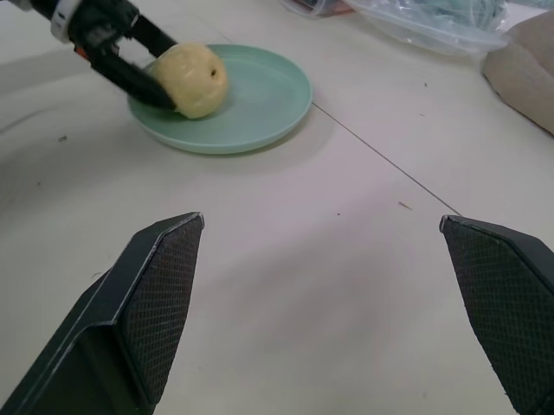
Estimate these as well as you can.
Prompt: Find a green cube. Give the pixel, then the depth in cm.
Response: I don't see a green cube.

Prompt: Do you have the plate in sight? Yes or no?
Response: Yes.

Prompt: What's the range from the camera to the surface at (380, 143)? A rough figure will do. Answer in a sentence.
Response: Relative to the camera, the surface at (380, 143) sits at a depth of 36 centimetres.

